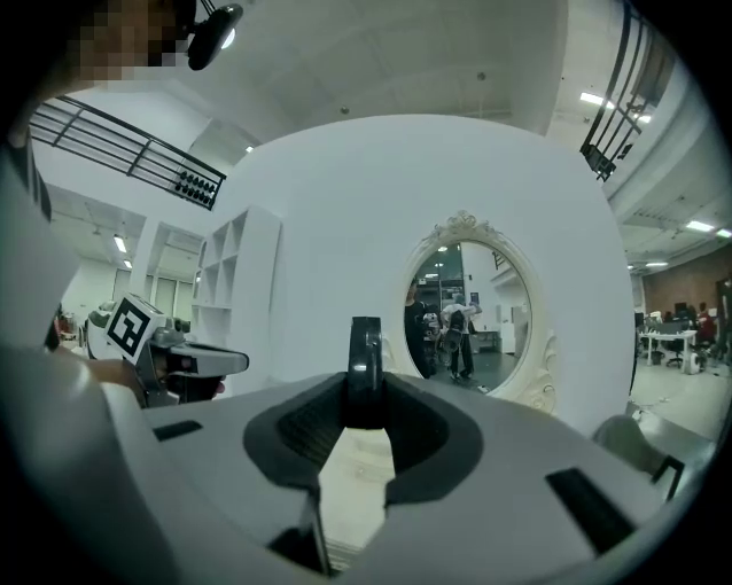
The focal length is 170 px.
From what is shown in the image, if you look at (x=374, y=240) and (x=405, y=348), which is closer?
(x=405, y=348)

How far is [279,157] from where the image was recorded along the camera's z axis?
1.40 metres

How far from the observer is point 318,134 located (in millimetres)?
1193

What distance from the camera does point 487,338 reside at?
53.4 cm

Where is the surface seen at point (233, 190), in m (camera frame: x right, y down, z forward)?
(-1.825, -1.396, 1.825)

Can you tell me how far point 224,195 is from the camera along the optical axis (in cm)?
200.2

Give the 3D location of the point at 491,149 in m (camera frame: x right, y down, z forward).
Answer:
(0.631, -0.711, 0.600)

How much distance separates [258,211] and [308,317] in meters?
0.76

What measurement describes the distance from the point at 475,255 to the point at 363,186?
68.2 centimetres

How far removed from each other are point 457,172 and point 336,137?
101.7 centimetres

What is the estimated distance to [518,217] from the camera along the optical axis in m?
0.53

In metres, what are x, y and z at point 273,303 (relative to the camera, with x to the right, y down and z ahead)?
(-0.582, 0.070, 1.015)

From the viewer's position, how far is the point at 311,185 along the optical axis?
106.1 centimetres

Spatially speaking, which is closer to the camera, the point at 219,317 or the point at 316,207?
the point at 316,207

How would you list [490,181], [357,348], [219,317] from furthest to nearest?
[219,317] → [490,181] → [357,348]

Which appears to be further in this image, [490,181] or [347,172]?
[347,172]

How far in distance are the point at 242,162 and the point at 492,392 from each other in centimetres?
377.9

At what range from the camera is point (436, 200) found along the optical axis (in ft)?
2.25

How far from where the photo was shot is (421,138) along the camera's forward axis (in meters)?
0.77

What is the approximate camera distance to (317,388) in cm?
8.0

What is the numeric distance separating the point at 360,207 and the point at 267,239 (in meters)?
0.65

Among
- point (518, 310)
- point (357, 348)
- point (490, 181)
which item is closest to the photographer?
point (357, 348)

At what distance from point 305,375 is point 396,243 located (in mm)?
795
